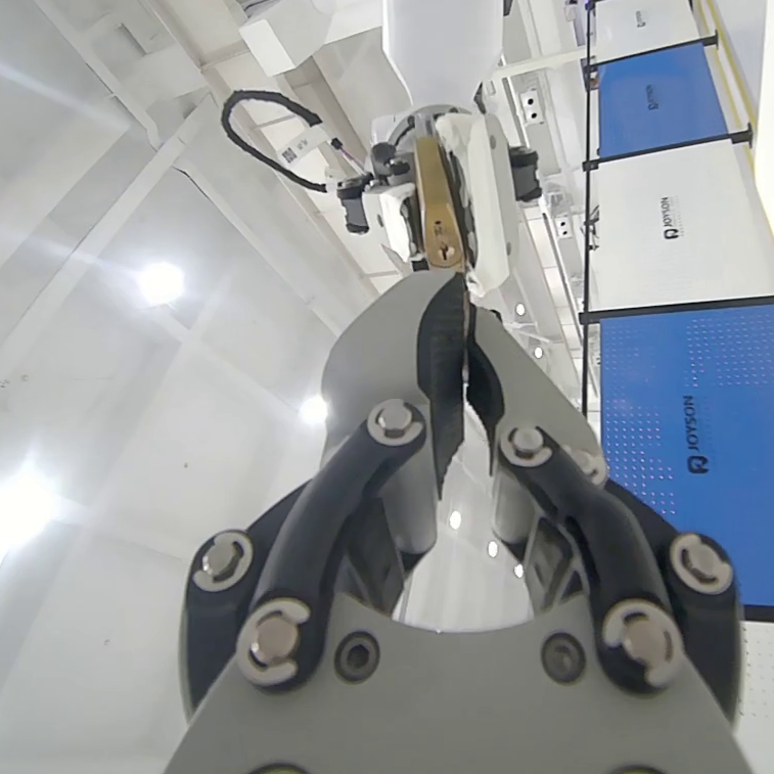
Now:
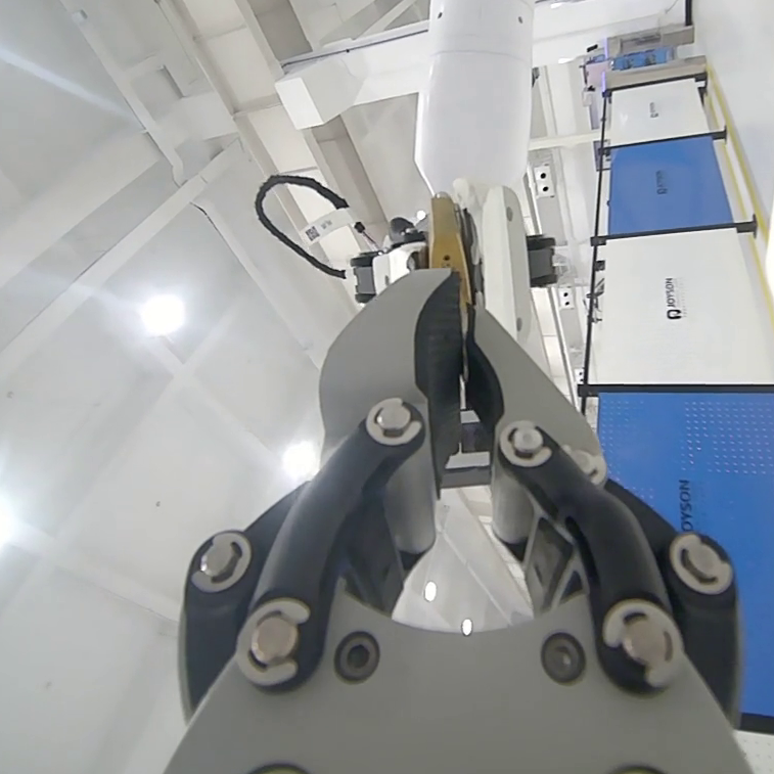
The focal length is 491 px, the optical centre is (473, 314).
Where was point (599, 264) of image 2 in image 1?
[593, 189]
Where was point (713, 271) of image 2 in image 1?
[708, 186]
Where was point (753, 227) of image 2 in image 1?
[748, 136]
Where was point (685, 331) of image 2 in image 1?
[683, 250]
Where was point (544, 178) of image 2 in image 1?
[531, 104]
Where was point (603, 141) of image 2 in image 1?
[590, 58]
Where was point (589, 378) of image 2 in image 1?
[590, 306]
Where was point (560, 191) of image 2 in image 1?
[549, 116]
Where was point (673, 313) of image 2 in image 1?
[670, 232]
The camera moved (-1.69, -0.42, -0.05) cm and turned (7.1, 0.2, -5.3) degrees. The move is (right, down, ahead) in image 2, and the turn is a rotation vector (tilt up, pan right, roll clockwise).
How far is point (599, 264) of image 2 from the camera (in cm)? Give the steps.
In image 1: (593, 189)
Lens distortion: small
Corrected for the turn = (593, 189) rotated by (-7.1, -0.2, 5.3) degrees = (597, 263)
Disparity in x = 597 - 599 = -2 px, too small to triangulate
Estimated depth ≈ 352.4 cm
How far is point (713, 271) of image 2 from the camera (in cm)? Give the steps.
In image 1: (708, 186)
Lens distortion: small
Corrected for the turn = (708, 186) rotated by (-7.1, -0.2, 5.3) degrees = (709, 271)
Disparity in x = 709 - 713 = -4 px, too small to triangulate
Estimated depth ≈ 317.3 cm
